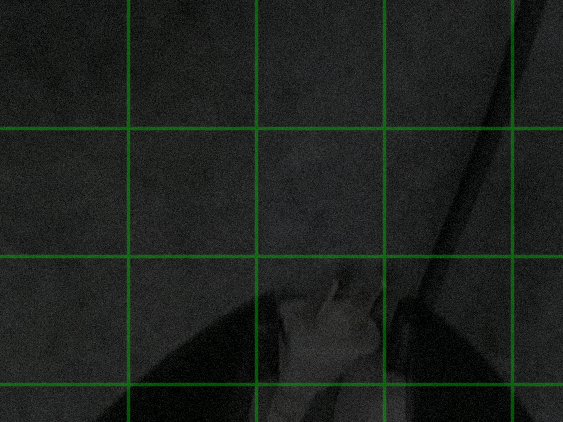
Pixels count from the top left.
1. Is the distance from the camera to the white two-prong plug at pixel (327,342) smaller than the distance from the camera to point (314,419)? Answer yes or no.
yes
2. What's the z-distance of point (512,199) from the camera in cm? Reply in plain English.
11.7 cm or so.
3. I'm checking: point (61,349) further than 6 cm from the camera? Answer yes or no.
yes
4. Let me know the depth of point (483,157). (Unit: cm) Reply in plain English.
Its depth is about 11.3 cm.
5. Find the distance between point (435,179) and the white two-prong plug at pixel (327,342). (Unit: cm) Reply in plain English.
They're about 4.4 cm apart.
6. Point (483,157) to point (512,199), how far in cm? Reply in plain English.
The distance is about 1.4 cm.
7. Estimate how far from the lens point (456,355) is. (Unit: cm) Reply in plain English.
I'd say 10.4 cm.
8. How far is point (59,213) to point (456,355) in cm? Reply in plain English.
My estimate is 9.2 cm.
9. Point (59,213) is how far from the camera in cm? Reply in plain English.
Depth: 12.2 cm.
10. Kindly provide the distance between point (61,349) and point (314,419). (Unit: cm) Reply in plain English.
That's roughly 6.9 cm.
